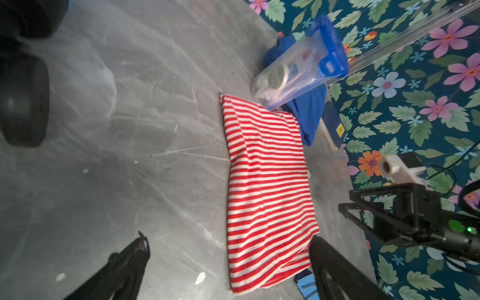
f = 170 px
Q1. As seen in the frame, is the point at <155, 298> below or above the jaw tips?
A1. below

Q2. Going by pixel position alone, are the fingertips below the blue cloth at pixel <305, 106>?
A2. yes

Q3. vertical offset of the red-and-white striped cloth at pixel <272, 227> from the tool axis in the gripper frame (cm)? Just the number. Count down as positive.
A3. 13.6

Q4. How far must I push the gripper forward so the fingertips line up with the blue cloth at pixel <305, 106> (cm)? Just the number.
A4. 38.5

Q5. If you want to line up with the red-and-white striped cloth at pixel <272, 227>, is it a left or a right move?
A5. right

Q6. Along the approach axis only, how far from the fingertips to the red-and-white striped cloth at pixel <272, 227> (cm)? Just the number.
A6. 12.9

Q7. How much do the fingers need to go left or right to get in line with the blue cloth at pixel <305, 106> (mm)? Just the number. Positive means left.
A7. -206

